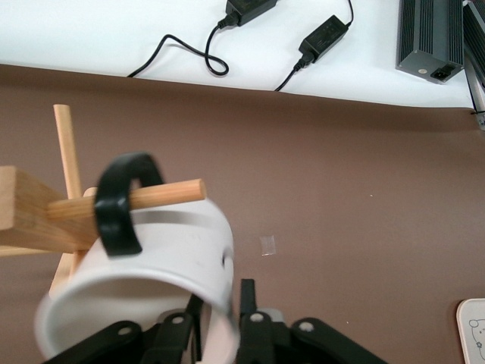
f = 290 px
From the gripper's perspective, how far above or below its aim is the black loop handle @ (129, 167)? 2.9in up in the tool frame.
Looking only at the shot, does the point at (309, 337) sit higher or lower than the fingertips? In the shot, the point at (309, 337) appears lower than the fingertips.
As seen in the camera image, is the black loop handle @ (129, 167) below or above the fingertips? In the camera image, the black loop handle @ (129, 167) is above the fingertips.
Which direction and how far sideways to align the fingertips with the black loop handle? About 1.7in to the left.
